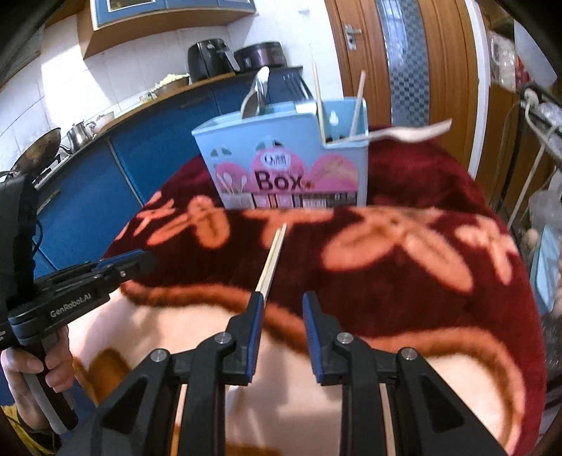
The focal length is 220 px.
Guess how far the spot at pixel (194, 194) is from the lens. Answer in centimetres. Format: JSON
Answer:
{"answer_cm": 34.9}
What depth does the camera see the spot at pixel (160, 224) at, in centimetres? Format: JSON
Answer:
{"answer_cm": 28.5}
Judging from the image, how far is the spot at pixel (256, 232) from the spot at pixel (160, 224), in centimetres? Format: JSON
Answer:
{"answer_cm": 16.7}
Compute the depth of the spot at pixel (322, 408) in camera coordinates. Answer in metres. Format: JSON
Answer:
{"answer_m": 0.100}
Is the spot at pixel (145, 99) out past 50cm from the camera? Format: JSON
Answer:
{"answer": true}
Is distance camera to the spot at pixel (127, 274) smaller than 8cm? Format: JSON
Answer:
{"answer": false}
